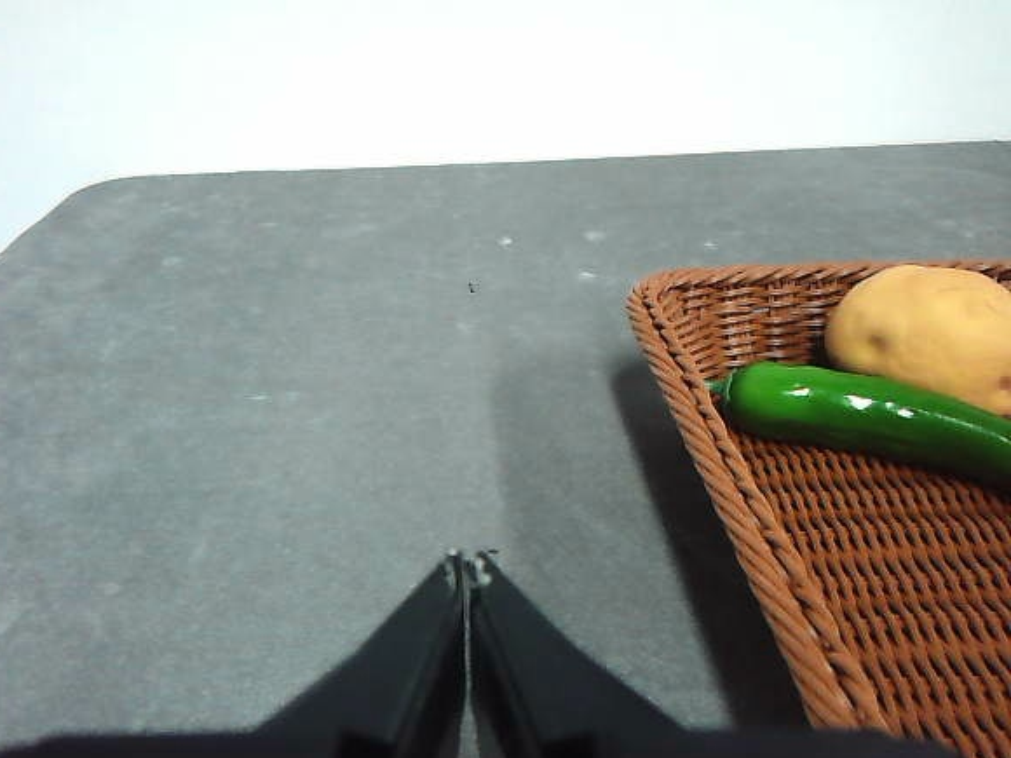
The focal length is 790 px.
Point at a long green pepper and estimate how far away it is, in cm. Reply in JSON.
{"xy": [807, 405], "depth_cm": 32.4}
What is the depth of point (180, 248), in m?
0.581
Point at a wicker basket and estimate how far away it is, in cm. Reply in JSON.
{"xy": [877, 561], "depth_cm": 28.0}
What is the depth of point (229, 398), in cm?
40.6
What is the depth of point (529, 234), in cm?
58.2
